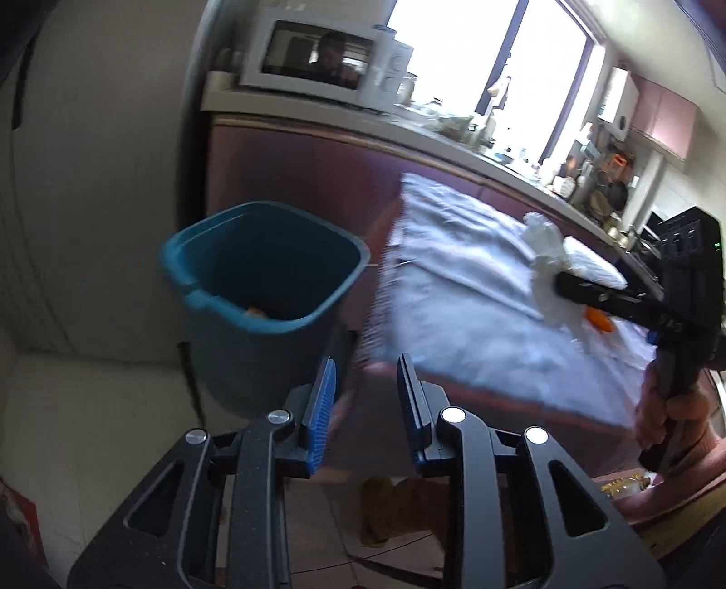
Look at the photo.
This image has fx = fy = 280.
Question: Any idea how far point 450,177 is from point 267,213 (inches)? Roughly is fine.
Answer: 21

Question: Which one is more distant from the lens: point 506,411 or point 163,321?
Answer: point 163,321

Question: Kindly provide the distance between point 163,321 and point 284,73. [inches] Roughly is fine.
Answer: 29

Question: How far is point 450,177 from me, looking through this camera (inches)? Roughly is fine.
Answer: 27

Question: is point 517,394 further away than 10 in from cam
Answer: no

